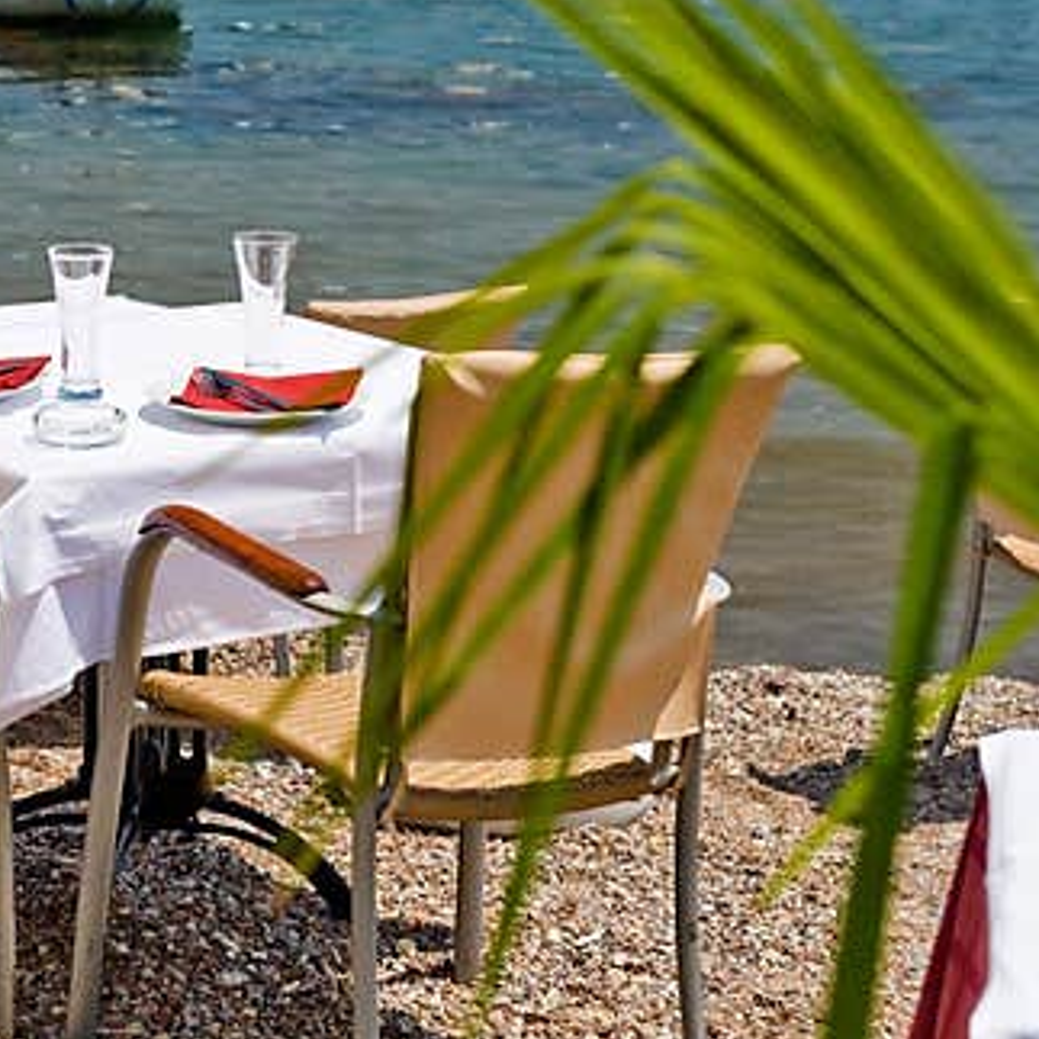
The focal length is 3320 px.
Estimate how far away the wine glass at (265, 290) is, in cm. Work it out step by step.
Edge pixels: (265, 229), (265, 368)
Actual span ~ 22.1 cm
Span in the image = 368 - 229 = 139 px
Depth = focal length * actual span / span in the image = 3320 * 22.1 / 139 = 527.9 cm
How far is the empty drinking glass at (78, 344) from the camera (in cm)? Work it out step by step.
Edge pixels: (80, 242), (78, 448)
Actual span ~ 30.6 cm
Span in the image = sqrt((80 - 78)**2 + (448 - 242)**2) = 206 px
Depth = focal length * actual span / span in the image = 3320 * 30.6 / 206 = 493.2 cm
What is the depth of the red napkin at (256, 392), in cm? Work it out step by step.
Edge pixels: (175, 392), (358, 391)
Actual span ~ 27.2 cm
Span in the image = sqrt((358 - 175)**2 + (392 - 391)**2) = 183 px
Depth = focal length * actual span / span in the image = 3320 * 27.2 / 183 = 493.5 cm
